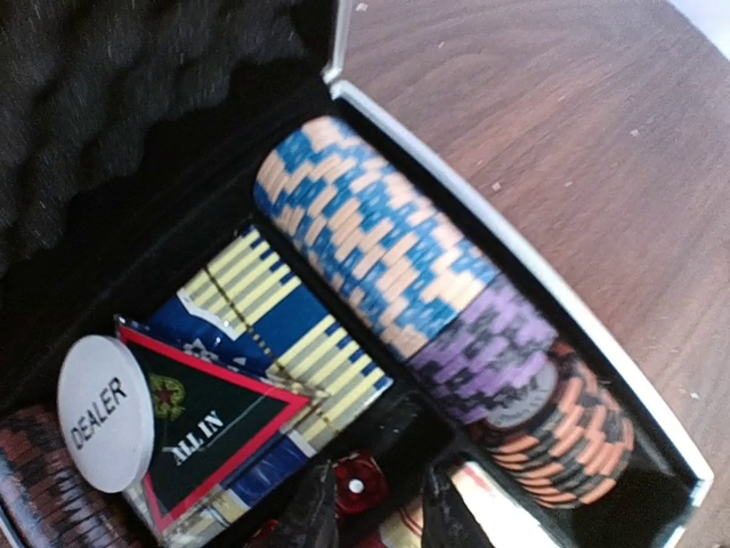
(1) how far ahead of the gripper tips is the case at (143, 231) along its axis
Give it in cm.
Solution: 3.3
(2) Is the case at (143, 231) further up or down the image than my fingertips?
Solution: Up
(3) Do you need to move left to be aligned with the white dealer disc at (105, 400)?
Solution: Yes
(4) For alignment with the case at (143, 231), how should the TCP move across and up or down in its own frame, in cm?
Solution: left 7.0; up 6.1
